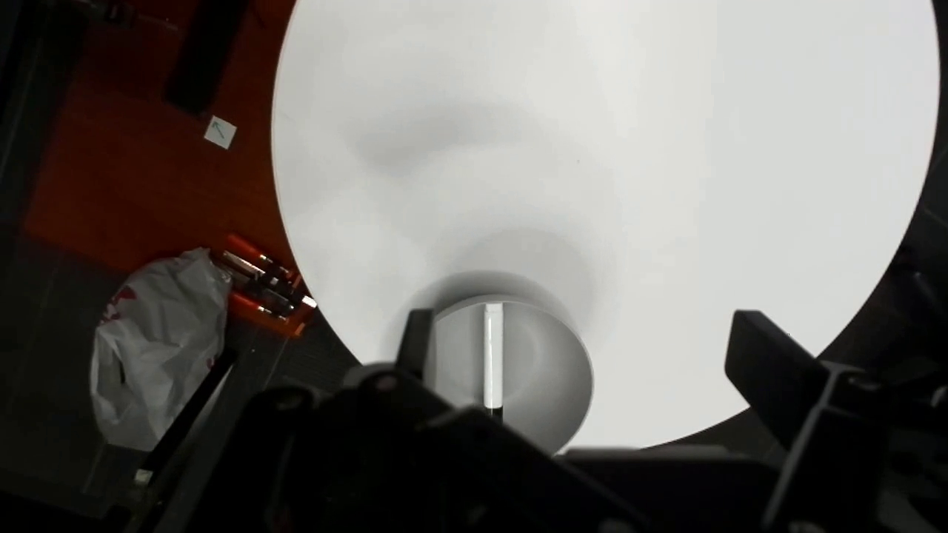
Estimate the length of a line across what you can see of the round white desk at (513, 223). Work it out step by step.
Physical size ≈ 59.8 cm
Edge pixels: (284, 223), (909, 223)
Size in the image = 909 − 284 = 625 px
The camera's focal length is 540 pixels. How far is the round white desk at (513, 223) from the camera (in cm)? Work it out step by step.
Distance from the camera = focal length × physical size / size in the image = 540 × 59.8 / 625 = 51.7 cm
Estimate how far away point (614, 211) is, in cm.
50.0
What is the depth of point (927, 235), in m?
1.435
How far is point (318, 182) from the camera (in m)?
0.456
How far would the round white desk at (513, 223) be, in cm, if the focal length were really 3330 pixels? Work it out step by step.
Distance from the camera = focal length × physical size / size in the image = 3330 × 59.8 / 625 = 318.6 cm
